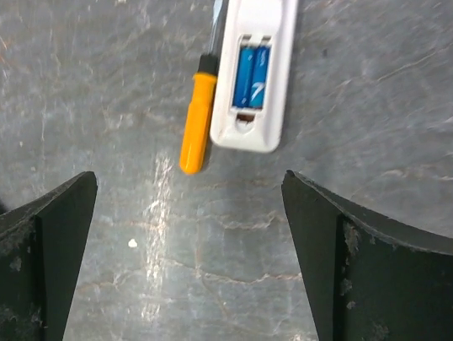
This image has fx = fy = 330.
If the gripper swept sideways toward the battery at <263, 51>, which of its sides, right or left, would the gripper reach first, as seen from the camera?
Left.
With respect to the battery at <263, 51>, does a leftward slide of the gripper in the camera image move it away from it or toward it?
Away from it.
